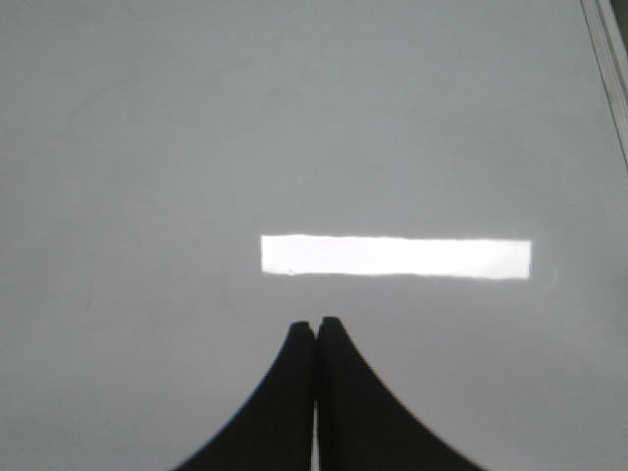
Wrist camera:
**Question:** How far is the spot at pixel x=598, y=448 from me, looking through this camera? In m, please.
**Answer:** approx. 0.290 m

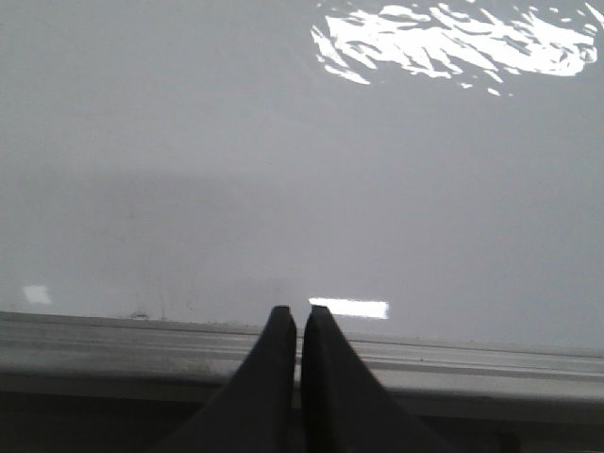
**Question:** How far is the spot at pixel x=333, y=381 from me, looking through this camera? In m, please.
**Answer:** approx. 0.079 m

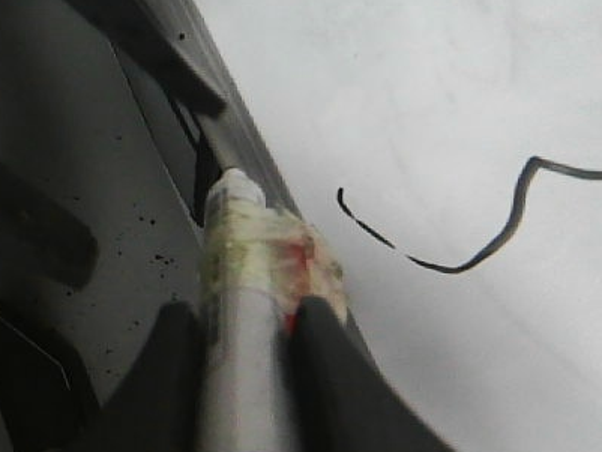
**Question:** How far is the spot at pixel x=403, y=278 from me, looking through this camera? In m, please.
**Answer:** approx. 0.239 m

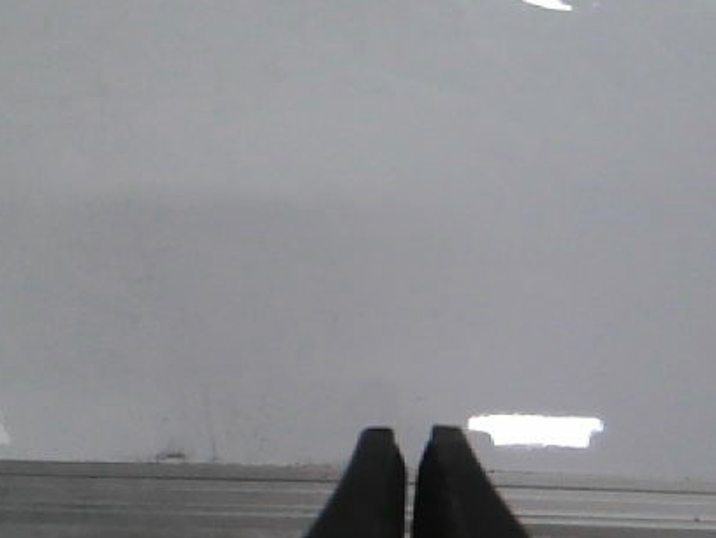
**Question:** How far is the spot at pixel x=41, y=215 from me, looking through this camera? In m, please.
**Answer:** approx. 0.189 m

